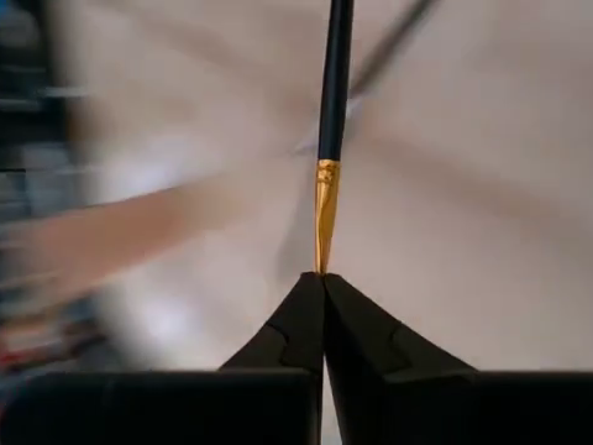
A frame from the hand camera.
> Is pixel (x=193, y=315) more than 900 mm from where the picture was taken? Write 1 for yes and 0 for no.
0
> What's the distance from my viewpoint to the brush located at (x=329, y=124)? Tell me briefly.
About 118 mm.
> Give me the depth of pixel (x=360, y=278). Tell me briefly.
That's 248 mm.
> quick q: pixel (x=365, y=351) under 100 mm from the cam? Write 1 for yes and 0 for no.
1
